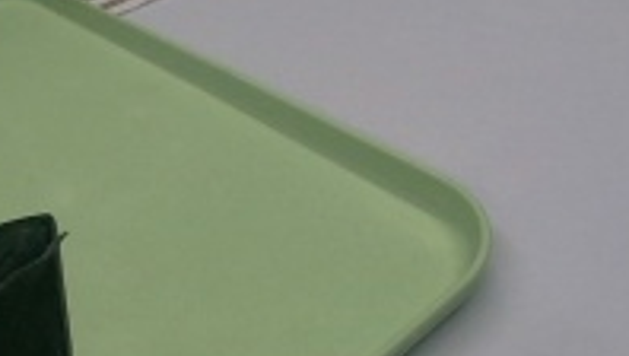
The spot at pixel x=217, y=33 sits 37 centimetres from the camera.
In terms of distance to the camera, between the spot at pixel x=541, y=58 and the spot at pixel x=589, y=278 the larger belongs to the spot at pixel x=541, y=58.
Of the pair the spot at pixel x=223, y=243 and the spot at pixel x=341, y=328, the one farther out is the spot at pixel x=223, y=243.
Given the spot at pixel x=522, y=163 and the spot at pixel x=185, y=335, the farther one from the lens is the spot at pixel x=522, y=163.
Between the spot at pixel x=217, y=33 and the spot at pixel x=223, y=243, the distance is 18 centimetres.
